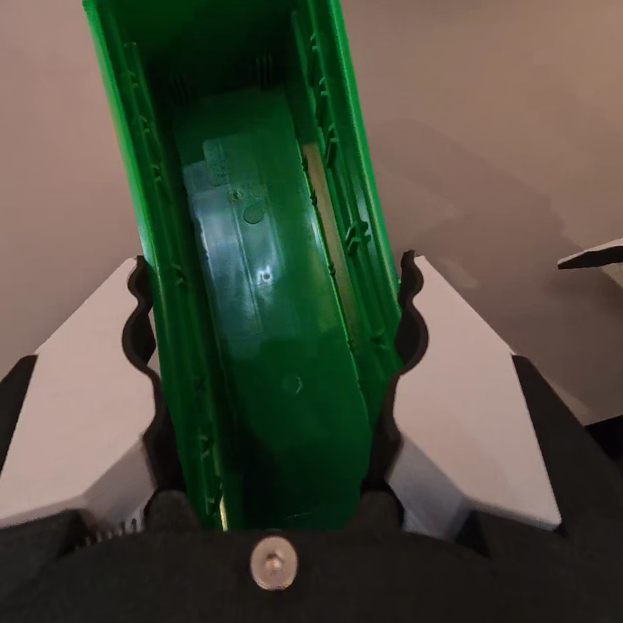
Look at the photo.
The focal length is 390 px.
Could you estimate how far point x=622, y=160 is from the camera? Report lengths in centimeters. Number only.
38.6

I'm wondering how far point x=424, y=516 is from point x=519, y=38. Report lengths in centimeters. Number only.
44.5

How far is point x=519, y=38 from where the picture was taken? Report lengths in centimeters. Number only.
36.6

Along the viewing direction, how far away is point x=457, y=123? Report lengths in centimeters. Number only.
36.7

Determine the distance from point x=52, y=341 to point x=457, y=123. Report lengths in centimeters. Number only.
38.7

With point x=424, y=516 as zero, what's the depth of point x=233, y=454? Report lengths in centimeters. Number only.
13.7

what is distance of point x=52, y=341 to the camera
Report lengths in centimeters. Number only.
8.5

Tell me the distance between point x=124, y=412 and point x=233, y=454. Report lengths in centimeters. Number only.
14.8

